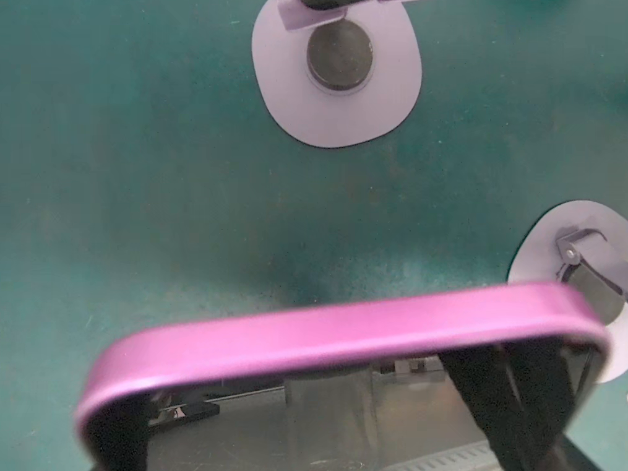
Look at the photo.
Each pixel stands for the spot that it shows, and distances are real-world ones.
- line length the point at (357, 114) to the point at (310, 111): 2.3 cm
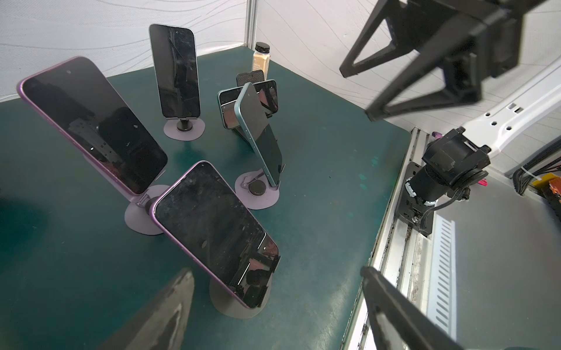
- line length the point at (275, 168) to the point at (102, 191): 28.0 cm
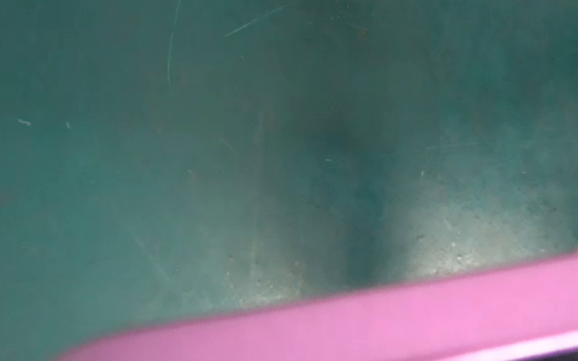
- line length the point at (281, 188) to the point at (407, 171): 6.3 cm
